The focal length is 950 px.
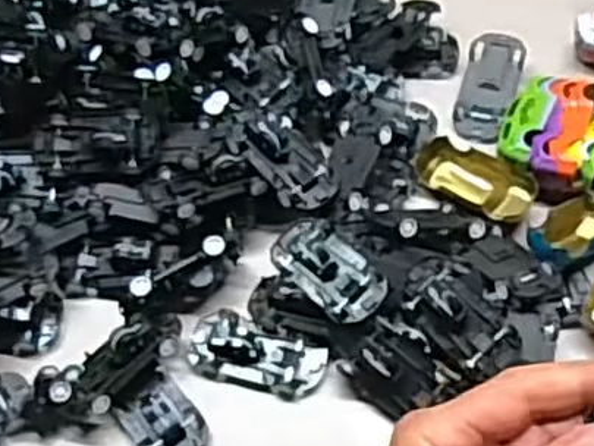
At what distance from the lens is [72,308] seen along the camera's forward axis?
47.7 centimetres

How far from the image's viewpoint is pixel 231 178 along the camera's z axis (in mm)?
472

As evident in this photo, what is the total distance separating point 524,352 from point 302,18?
0.711 feet

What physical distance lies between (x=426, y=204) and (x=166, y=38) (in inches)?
6.25

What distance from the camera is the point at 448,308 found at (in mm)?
422

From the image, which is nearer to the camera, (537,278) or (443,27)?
(537,278)

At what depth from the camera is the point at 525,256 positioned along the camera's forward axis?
447 mm

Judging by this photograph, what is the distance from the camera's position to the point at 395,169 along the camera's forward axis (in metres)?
0.497

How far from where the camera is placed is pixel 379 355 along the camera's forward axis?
0.422m

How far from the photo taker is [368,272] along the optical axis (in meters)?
0.439

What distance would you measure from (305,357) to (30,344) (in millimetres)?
135

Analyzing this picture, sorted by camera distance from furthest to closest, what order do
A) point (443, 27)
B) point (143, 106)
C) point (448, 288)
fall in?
1. point (443, 27)
2. point (143, 106)
3. point (448, 288)

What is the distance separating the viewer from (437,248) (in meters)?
0.451

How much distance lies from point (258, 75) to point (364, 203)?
0.104 m

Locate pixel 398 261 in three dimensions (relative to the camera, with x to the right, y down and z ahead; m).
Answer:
(0.047, 0.018, 0.441)

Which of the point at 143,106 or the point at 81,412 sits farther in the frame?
the point at 143,106

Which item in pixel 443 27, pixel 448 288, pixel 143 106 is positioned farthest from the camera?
pixel 443 27

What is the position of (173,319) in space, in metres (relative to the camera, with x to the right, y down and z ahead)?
(-0.058, 0.045, 0.454)

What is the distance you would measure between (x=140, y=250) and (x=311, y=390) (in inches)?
4.33

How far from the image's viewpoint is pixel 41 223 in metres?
0.483

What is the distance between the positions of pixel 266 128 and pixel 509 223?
13.1 cm

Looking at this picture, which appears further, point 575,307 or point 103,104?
point 103,104

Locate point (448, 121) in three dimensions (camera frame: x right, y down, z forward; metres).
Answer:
(0.082, -0.055, 0.508)
